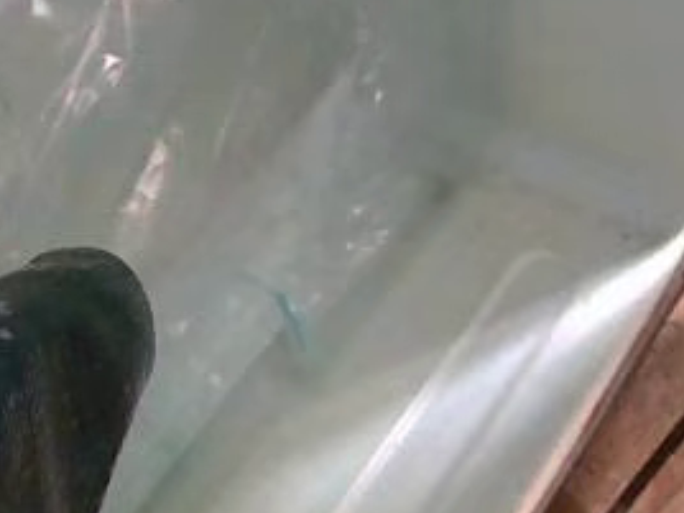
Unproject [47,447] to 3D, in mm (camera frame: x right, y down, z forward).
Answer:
(-21, 14, 77)

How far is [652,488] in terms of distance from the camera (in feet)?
1.347

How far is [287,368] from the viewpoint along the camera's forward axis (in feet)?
1.182

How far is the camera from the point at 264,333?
33.2 centimetres

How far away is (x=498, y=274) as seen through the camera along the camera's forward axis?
379 millimetres

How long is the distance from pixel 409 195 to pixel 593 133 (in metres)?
0.073

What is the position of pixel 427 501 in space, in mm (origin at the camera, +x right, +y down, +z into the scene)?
(29, 80, 338)

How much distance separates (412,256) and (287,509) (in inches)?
4.07

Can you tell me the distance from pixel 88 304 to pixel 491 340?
0.950 ft

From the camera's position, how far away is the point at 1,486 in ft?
0.226

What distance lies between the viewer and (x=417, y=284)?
1.237 feet

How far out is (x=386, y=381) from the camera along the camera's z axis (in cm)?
35.9

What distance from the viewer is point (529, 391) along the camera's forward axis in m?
0.356

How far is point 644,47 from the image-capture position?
34.0cm

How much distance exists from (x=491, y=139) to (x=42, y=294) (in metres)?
0.334

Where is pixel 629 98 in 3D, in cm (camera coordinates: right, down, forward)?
(10.2, -5.6, 36.1)
